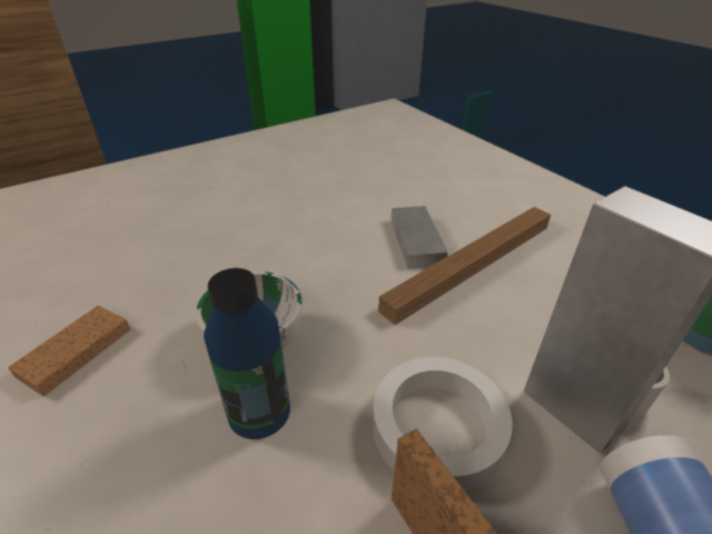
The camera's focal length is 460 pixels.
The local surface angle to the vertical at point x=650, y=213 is 90 deg.
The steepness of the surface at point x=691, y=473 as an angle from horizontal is 7 deg.
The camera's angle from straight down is 52 deg.
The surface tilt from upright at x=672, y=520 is 50 deg.
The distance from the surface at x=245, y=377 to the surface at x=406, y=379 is 13.4 cm.
